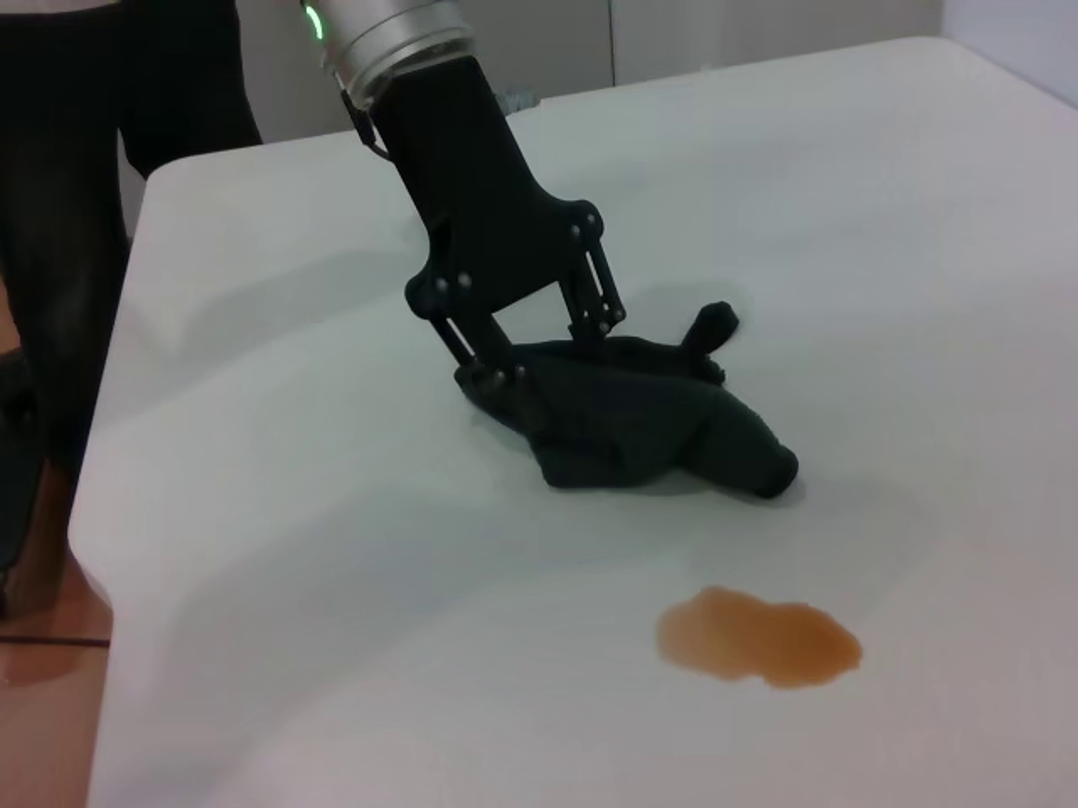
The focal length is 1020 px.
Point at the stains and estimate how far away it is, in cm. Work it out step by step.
Location: (758, 640)
Endpoints: (659, 621), (859, 660)
Size in pixels = √((859 - 659)² + (660 - 621)²) = 204 px
Actual size ≈ 6.5 cm
Distance = focal length · actual size / size in pixels = 1020 · 6.5 / 204 = 32.5 cm
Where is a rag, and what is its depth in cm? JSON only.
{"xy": [649, 430], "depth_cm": 38.3}
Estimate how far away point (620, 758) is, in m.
0.307
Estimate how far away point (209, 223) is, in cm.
62.4
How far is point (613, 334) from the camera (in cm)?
49.4
